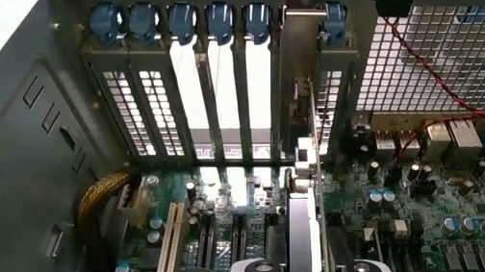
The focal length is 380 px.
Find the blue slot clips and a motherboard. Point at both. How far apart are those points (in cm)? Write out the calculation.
Blue slot clips: pixel (181, 21), depth ~ 19.9 cm
Motherboard: pixel (470, 218), depth ~ 24.4 cm
Difference across the image ~ 21.2 cm
Depth difference = 24.4 - 19.9 = 4.5 cm
Distance = sqrt(difference across the image**2 + depth difference**2) = sqrt(21.2**2 + 4.5**2) = 21.7 cm
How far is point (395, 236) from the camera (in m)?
0.231
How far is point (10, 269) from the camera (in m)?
0.151
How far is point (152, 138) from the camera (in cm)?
25.6
